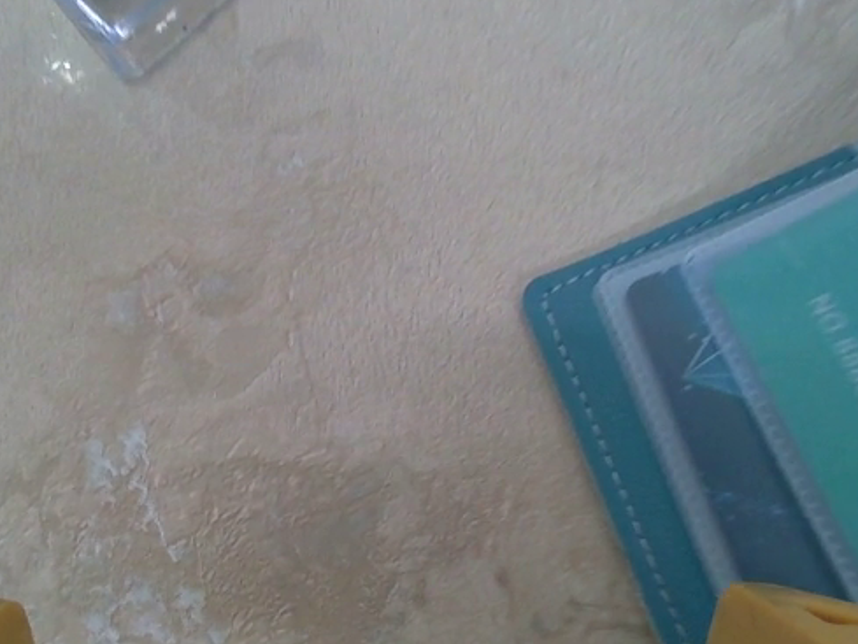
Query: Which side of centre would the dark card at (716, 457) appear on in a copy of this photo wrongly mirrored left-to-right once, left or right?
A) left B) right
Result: A
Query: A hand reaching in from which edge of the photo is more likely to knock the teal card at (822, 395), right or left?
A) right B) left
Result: A
